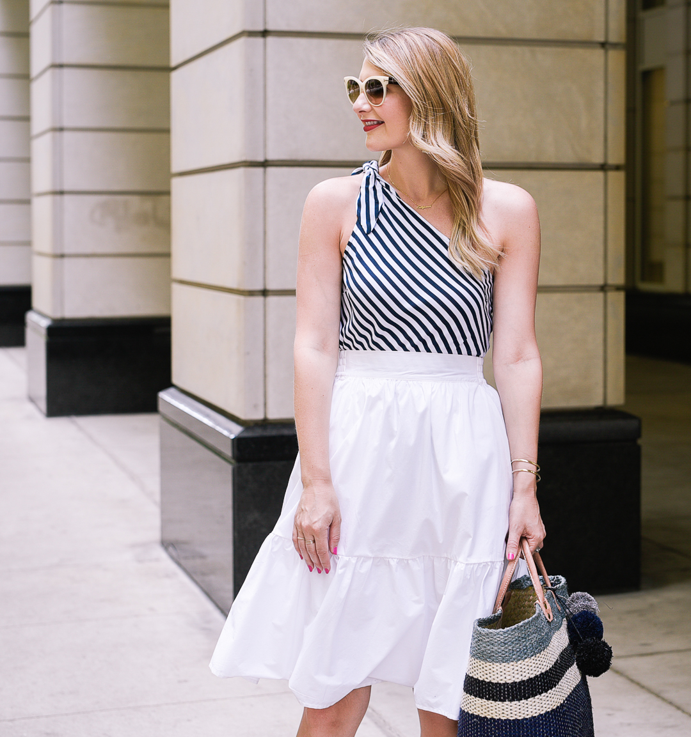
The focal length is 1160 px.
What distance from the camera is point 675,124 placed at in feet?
57.4

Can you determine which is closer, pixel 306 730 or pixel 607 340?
pixel 306 730

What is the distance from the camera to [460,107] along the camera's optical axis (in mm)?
2443

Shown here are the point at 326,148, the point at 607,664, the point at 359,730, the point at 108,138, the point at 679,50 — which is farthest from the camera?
the point at 679,50

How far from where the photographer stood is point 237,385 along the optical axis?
4.94m

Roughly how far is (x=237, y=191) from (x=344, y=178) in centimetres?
240

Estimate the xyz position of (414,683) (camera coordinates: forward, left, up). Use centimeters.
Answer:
(251, -15, -68)

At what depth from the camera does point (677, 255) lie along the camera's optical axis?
1738 centimetres

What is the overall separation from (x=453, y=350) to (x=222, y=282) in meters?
2.71

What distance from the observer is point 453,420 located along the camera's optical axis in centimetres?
252

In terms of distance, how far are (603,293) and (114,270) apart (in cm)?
648

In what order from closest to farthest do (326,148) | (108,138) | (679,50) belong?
(326,148), (108,138), (679,50)

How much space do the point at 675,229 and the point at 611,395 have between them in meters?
12.9

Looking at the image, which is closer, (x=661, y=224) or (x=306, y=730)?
(x=306, y=730)

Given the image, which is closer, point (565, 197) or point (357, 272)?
point (357, 272)

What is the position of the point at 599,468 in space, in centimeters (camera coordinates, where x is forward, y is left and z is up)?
(523, -115, -45)

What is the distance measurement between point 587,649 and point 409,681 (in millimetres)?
403

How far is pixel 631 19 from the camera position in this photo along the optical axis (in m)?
19.3

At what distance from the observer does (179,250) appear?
587 cm

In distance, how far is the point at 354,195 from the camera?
8.36 ft

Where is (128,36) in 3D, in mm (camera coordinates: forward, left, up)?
(10547, 1971, 3019)

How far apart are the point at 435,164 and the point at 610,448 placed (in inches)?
119

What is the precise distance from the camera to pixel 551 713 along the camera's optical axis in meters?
2.19
